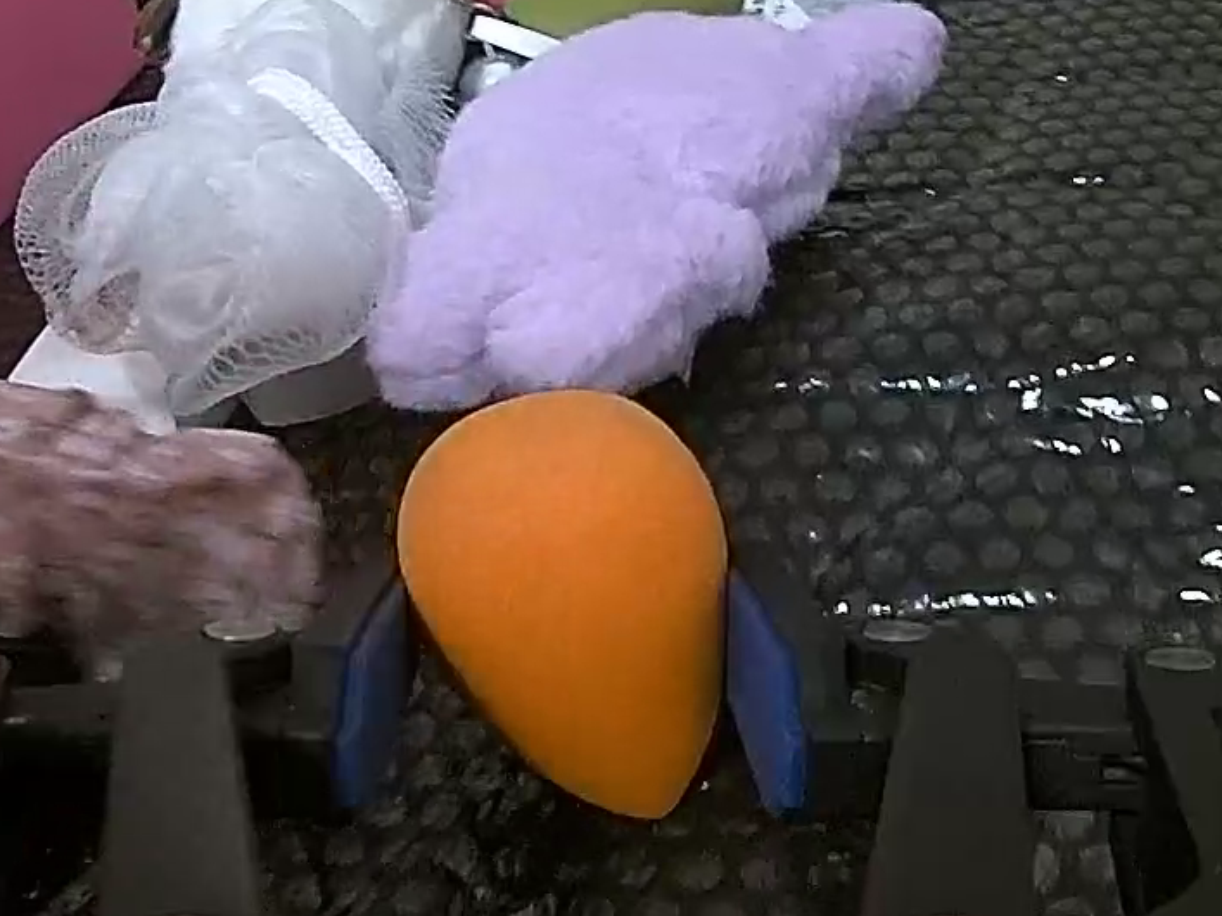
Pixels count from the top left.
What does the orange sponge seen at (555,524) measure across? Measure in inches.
1.3
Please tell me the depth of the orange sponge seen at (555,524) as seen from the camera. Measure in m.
0.130
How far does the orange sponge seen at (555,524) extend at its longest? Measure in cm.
4.5
